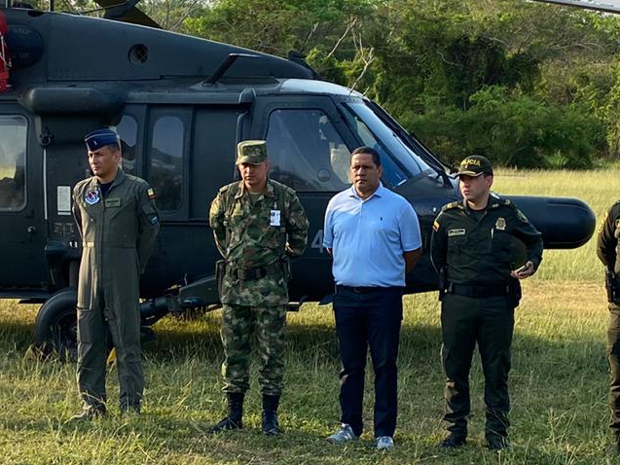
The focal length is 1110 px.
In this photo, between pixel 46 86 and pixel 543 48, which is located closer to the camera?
pixel 46 86

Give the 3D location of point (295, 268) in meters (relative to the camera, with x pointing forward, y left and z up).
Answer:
(7.83, 0.10, -0.25)

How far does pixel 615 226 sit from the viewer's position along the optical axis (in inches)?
236

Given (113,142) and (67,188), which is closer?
(113,142)

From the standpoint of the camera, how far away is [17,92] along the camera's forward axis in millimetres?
8339

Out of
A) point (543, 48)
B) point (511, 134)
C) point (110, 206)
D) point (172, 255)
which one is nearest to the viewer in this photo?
point (110, 206)

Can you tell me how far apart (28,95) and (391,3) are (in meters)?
41.2

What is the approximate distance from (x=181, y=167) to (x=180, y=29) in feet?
101

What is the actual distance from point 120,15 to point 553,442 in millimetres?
4924

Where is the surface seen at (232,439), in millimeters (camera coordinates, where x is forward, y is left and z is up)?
(6153, 433, -1150)

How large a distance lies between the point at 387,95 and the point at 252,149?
3617 cm

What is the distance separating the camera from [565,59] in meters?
54.7

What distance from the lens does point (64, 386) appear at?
724cm

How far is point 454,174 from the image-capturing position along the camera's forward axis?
8.38m

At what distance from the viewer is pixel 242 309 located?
21.1ft

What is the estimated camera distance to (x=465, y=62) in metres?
42.2

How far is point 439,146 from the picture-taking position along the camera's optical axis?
127 ft

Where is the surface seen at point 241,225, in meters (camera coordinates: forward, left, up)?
(6.40, 0.39, 0.04)

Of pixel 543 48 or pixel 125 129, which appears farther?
pixel 543 48

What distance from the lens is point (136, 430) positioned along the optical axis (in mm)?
6157

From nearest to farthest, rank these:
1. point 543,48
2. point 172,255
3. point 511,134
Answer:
point 172,255 → point 511,134 → point 543,48

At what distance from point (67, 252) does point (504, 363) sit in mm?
3483

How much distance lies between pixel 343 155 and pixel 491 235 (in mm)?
2180
